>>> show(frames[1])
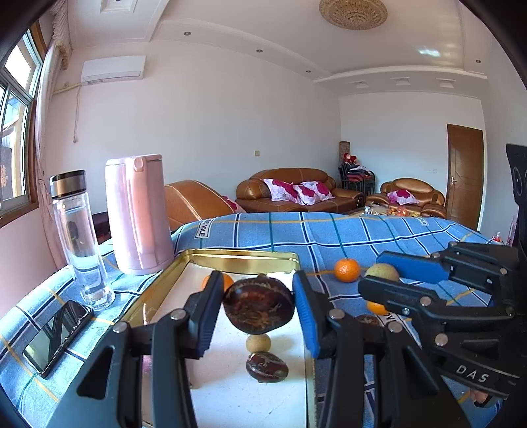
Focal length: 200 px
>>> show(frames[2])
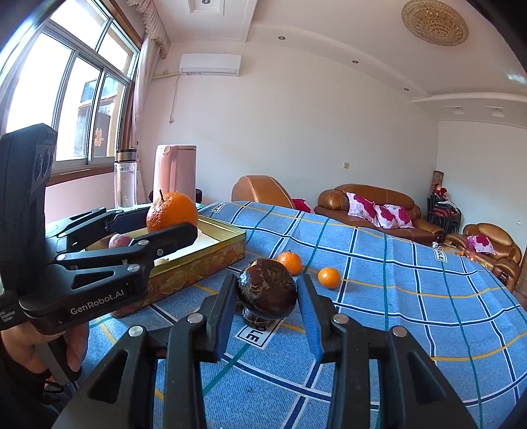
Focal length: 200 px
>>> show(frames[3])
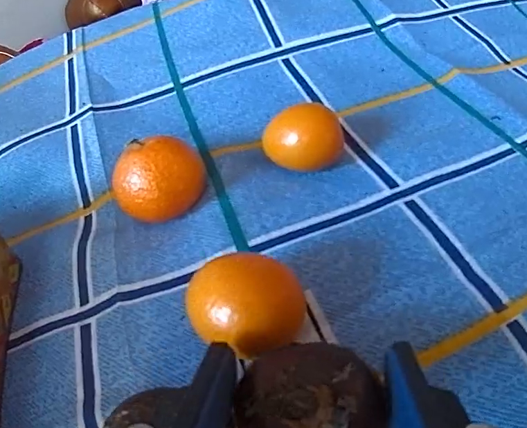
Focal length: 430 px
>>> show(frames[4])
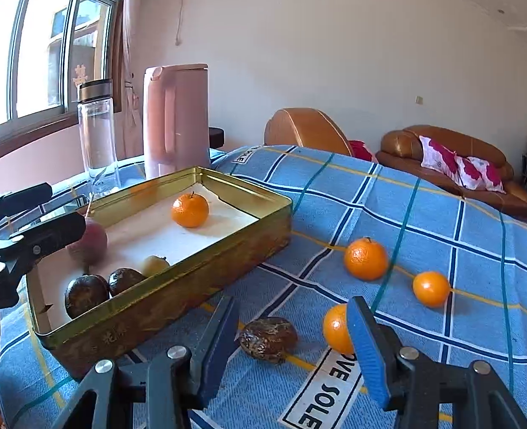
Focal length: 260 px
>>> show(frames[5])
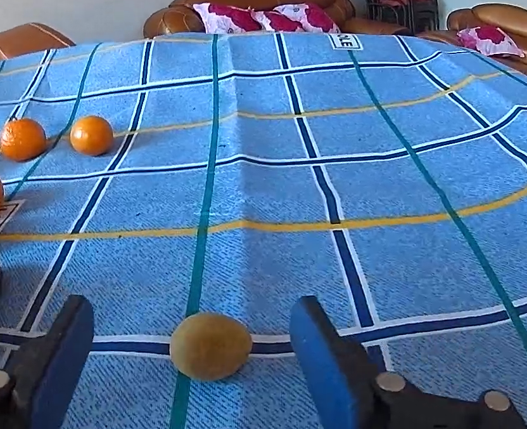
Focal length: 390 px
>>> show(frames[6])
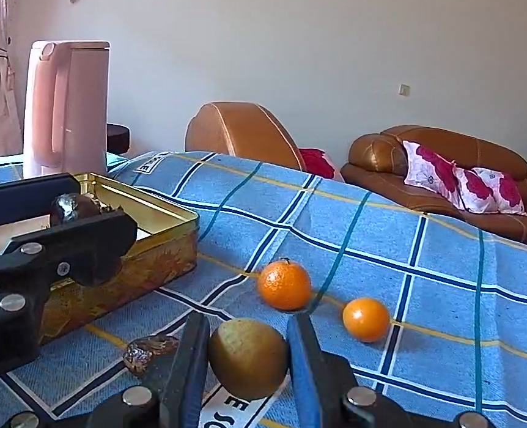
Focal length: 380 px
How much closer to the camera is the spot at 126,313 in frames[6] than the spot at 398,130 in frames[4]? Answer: 2.10 m
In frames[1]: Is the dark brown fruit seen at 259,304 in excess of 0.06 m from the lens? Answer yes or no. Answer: yes
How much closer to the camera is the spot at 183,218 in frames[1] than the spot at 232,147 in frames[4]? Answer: 1.19 m
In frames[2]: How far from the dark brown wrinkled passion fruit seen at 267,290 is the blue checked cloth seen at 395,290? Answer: 0.30 m
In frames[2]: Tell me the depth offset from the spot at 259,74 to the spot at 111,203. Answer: -0.67 m
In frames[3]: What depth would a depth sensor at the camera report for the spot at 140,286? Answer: 0.18 m
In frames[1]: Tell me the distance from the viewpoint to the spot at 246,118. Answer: 2.68 m
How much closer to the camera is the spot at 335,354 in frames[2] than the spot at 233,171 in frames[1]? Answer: 2.71 m
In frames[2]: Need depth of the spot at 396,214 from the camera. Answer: 2.45 m
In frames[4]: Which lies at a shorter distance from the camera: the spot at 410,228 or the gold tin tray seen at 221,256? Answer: the gold tin tray seen at 221,256
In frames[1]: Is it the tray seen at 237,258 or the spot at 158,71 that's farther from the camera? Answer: the spot at 158,71
